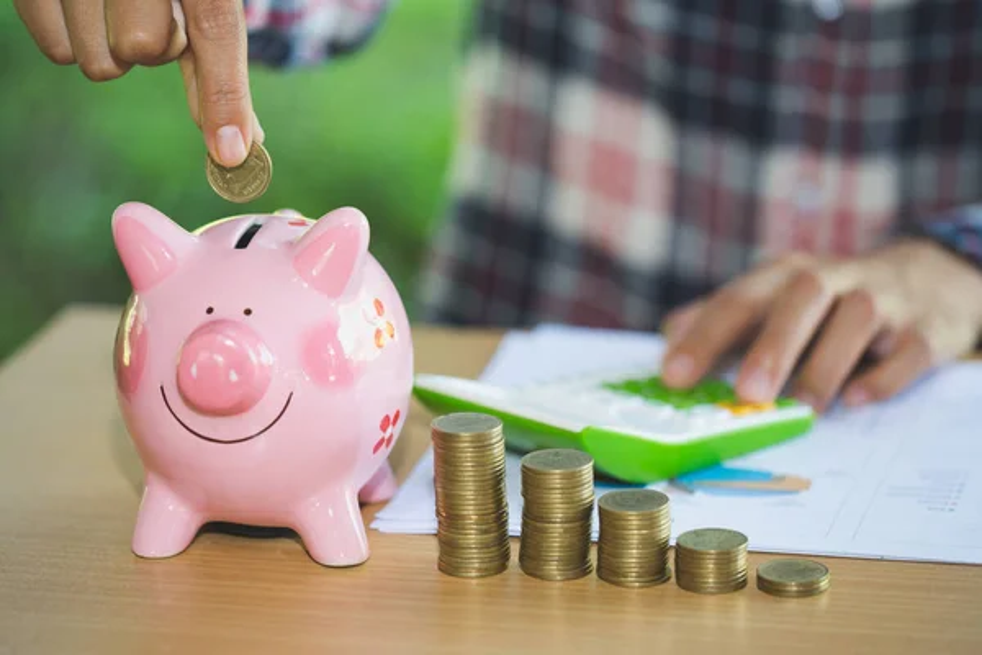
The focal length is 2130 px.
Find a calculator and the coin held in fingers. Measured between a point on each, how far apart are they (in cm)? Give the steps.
Calculator: pixel (624, 420), depth ~ 67.5 cm
Coin held in fingers: pixel (241, 176), depth ~ 63.3 cm
Gap in the image plane ~ 13.8 cm
Depth gap = 67.5 - 63.3 = 4.2 cm
Total distance = sqrt(gap in the image plane**2 + depth gap**2) = sqrt(13.8**2 + 4.2**2) = 14.4 cm
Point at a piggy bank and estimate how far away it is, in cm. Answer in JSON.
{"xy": [261, 377], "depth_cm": 58.5}
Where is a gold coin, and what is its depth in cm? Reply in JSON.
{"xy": [792, 578], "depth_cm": 58.3}
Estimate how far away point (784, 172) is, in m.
1.01
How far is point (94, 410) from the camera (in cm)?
75.6
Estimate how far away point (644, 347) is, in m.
0.82
